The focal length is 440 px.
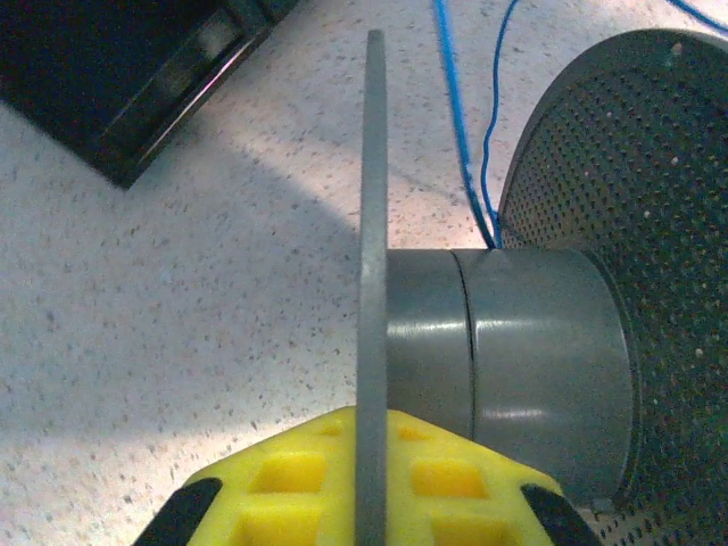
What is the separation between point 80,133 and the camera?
0.203 meters

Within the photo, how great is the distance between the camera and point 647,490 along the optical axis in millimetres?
111

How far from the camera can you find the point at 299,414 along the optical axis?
23.9 cm

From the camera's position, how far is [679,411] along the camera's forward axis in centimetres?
10.0

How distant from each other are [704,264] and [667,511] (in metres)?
0.060

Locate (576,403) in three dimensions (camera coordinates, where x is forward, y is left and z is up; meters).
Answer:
(0.114, -0.055, -0.034)

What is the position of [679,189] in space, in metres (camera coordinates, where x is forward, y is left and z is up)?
(0.100, -0.072, 0.019)

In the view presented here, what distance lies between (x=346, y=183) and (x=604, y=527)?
0.654ft

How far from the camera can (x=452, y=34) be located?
27.8 cm

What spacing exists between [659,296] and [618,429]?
37 mm

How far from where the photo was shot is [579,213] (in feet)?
0.457

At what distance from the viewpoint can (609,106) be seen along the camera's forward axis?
123mm

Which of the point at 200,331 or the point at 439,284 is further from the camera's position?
the point at 200,331

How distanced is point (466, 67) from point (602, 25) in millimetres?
98

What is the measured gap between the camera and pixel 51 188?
0.248m

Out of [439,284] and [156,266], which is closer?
[439,284]

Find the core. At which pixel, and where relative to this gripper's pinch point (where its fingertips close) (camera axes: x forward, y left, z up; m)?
[512, 354], offset (0.022, -0.037, 0.013)

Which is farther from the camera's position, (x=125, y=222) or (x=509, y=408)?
(x=125, y=222)
